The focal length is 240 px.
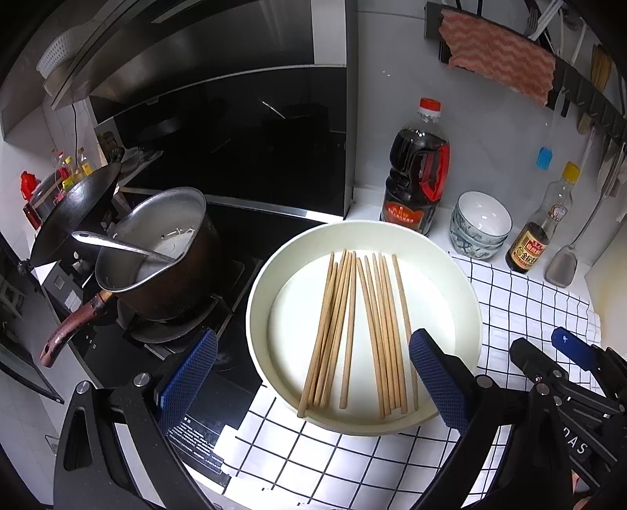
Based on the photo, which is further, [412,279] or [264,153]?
[264,153]

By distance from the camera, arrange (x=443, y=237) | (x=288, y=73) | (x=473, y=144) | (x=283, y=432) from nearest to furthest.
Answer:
1. (x=283, y=432)
2. (x=288, y=73)
3. (x=473, y=144)
4. (x=443, y=237)

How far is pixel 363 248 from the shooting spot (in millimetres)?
383

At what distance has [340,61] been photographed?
0.806 feet

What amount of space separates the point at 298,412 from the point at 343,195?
0.360m

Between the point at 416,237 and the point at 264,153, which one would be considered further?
the point at 264,153

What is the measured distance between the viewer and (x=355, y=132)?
38.8cm

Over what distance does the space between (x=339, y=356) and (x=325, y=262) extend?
152 millimetres

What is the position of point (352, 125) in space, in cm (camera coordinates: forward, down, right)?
(36.0, -23.3, 6.7)

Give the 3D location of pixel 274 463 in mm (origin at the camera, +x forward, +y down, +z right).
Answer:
(210, 239, -46)

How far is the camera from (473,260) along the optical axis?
0.377 meters

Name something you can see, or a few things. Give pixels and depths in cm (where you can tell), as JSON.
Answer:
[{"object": "saucepan", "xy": [161, 251]}, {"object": "dark wok", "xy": [75, 212]}, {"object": "shallow white round tray", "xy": [259, 298], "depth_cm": 29.5}]

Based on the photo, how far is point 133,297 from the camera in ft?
0.729

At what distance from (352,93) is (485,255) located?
36.1 centimetres

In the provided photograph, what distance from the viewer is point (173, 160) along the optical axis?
0.501m

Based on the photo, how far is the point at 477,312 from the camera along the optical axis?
0.247 metres

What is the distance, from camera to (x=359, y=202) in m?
0.508

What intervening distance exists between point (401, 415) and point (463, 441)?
0.235 m
